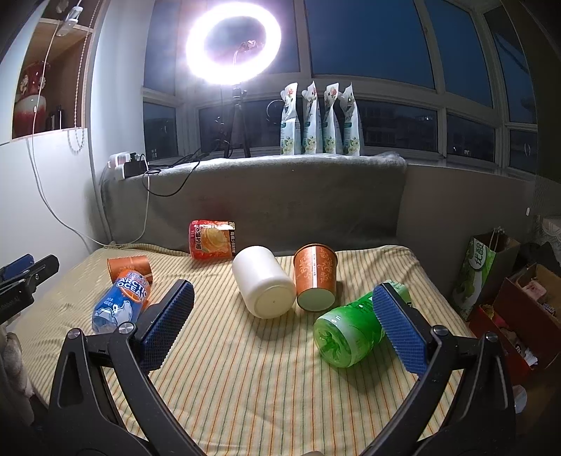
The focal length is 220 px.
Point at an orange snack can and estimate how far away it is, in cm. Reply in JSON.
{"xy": [211, 239], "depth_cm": 41.7}
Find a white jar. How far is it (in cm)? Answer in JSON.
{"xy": [267, 290], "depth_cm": 25.5}
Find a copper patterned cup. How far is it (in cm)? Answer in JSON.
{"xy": [314, 260], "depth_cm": 30.4}
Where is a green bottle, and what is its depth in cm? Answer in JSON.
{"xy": [345, 333], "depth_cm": 17.5}
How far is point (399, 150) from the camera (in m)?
1.133
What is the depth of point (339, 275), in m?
0.359
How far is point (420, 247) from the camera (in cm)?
48.4
